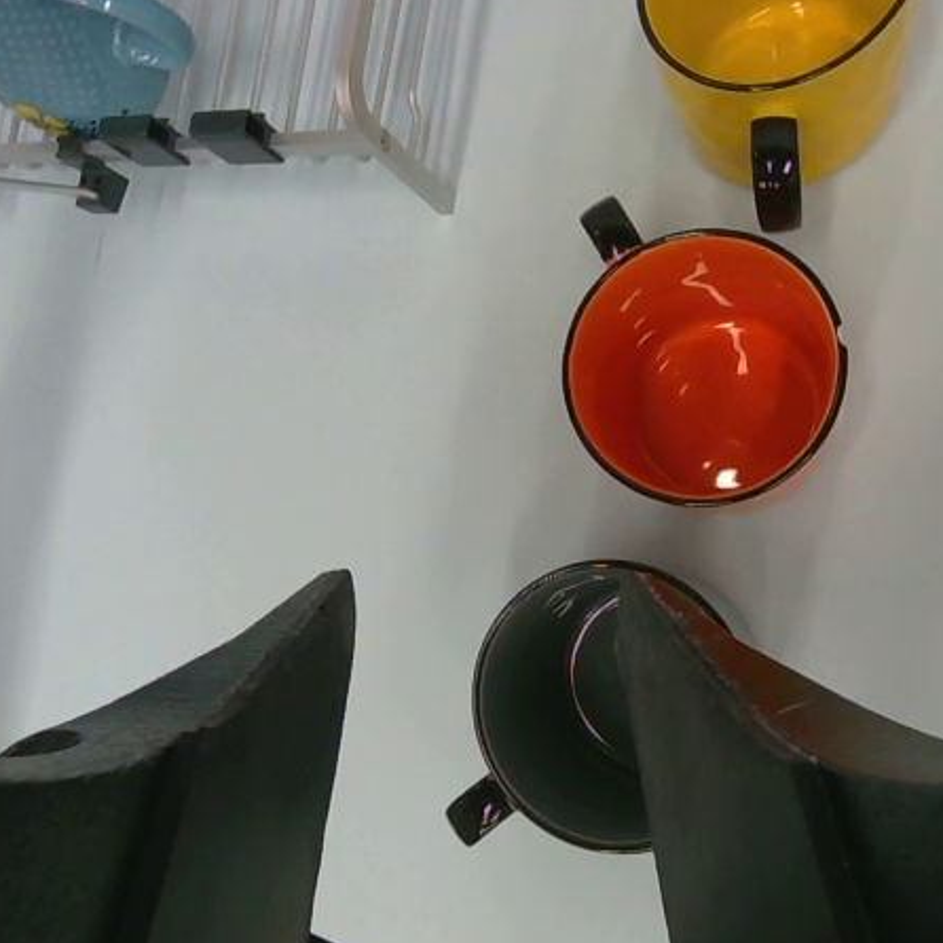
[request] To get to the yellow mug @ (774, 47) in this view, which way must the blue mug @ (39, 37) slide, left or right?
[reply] Right
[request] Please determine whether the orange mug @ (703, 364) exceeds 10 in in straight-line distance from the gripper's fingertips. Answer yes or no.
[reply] No
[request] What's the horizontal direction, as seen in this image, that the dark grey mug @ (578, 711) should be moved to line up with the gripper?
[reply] Left
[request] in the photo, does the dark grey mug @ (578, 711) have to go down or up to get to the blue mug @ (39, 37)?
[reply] Up
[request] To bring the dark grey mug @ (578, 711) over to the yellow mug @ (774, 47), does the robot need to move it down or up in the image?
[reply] Up
